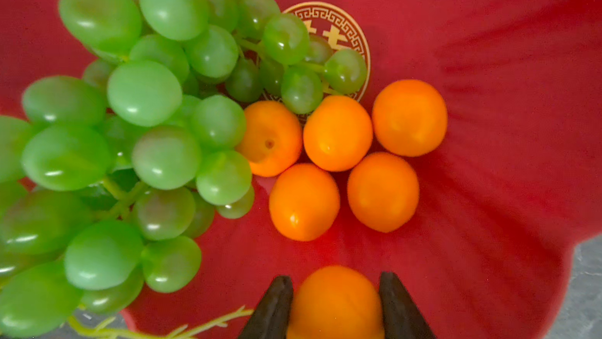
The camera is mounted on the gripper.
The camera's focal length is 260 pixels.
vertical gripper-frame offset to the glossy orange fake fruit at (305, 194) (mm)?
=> 17 mm up
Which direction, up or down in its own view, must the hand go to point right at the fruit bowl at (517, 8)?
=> up
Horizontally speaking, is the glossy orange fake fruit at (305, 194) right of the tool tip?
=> no
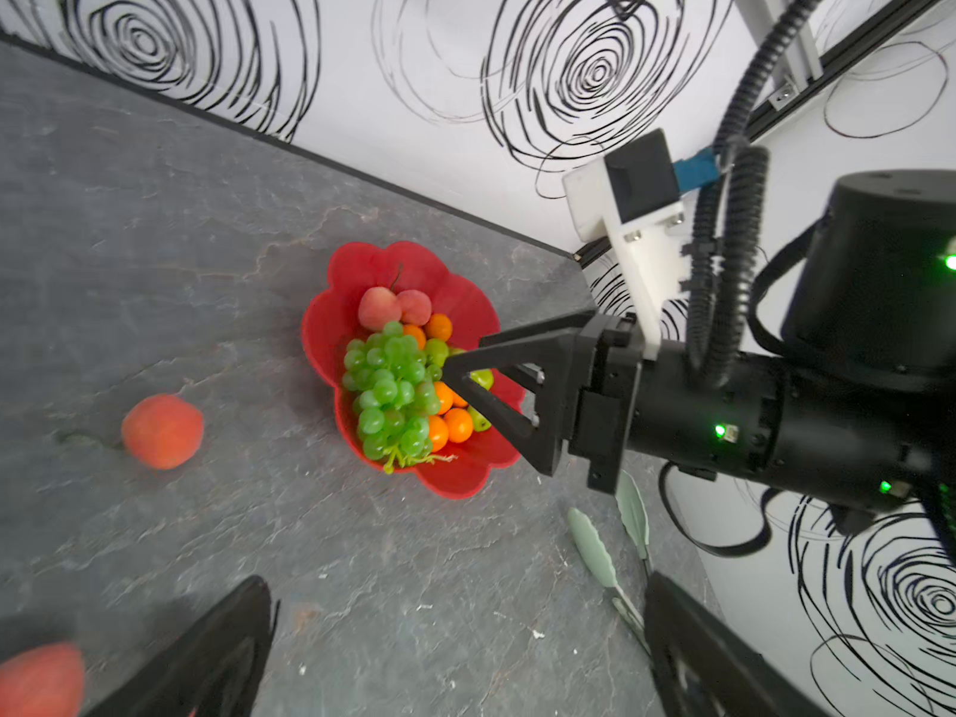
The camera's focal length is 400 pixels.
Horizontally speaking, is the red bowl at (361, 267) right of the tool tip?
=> no
